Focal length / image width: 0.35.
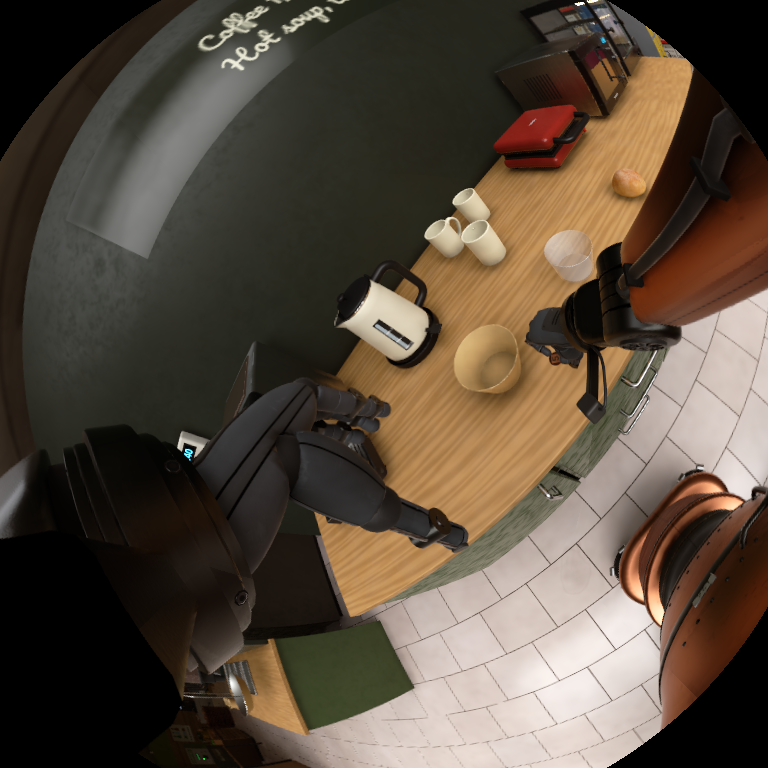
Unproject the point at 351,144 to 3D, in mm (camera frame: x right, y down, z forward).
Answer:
(-96, -709, 564)

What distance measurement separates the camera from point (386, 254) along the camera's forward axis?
31.86 inches

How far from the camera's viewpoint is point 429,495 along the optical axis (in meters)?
0.505

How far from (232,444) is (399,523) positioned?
0.065m

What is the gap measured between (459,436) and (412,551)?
260 millimetres

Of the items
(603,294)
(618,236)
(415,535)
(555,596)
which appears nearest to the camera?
(415,535)

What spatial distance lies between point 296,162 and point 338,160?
0.124m

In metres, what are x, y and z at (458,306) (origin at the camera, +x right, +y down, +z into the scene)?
(0.187, -0.194, 0.635)

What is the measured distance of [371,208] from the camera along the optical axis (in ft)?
2.314

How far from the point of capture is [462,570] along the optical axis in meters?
0.676

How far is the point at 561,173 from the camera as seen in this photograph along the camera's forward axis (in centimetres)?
48.1

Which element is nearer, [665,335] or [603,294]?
[665,335]

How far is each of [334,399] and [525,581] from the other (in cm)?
136.9

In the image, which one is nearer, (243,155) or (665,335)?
(665,335)

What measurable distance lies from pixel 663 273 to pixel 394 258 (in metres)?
0.854

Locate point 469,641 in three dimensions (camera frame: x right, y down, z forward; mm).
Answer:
(450, 1355, 889)

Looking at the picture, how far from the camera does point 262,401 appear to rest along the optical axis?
0.295 feet

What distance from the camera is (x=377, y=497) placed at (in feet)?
0.276

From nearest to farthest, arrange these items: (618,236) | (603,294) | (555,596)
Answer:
(603,294), (618,236), (555,596)

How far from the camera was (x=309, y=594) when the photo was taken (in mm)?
1540

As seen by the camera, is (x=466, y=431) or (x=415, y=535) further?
(x=466, y=431)

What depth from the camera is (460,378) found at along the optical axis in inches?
18.79

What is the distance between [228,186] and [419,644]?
227.1 centimetres
